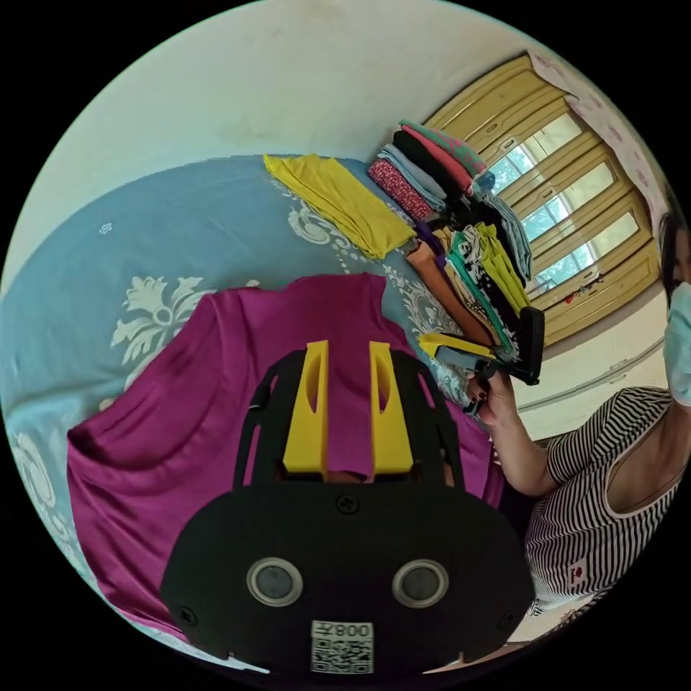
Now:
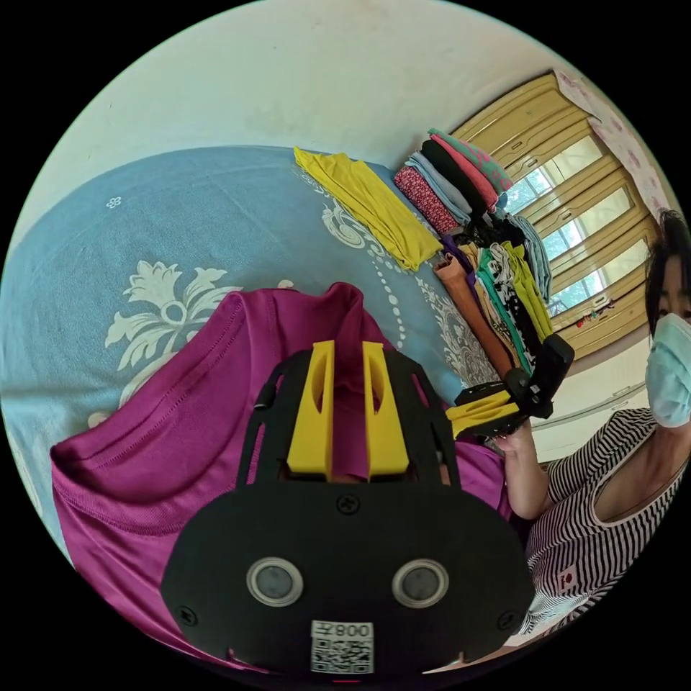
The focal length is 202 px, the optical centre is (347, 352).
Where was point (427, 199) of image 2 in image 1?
[401, 189]
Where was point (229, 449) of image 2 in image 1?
[207, 419]
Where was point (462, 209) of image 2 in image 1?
[436, 195]
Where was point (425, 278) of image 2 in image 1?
[393, 265]
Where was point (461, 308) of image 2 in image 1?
[434, 290]
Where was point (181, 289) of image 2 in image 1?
[168, 296]
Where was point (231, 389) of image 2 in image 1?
[209, 371]
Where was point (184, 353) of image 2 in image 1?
[172, 346]
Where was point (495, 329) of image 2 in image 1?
[469, 308]
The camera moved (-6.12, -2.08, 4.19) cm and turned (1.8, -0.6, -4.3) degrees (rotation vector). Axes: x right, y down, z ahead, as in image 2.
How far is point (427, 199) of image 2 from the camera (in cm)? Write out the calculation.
Match in image 1: (401, 189)
Lens distortion: too large to triangulate
Depth by eye ≈ 84.2 cm
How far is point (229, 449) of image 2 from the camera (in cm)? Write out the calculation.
Match in image 1: (207, 419)
Lens distortion: too large to triangulate
Depth by eye ≈ 17.5 cm
